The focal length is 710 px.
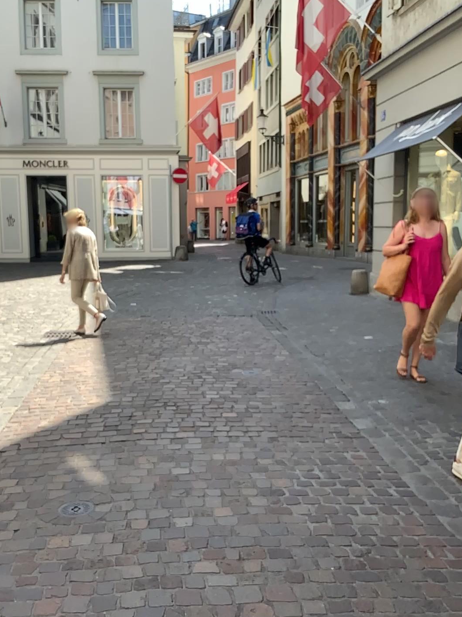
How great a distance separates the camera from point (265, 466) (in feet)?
13.7

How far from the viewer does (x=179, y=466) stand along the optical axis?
4.17 m

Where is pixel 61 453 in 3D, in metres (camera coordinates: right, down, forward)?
(-1.07, 0.91, 4.41)

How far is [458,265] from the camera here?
372 centimetres

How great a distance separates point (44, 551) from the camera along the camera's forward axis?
3.14 meters

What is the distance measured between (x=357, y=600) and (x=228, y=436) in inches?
80.3

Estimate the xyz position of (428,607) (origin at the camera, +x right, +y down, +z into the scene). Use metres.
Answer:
(0.77, 1.16, 2.75)

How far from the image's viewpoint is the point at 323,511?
357 centimetres

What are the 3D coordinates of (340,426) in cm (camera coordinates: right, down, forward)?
(77, 83, 497)

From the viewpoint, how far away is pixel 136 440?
4.66 metres

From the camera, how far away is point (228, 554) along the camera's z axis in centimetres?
310

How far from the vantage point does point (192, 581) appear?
288cm

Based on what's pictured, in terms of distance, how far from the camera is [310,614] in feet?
8.73
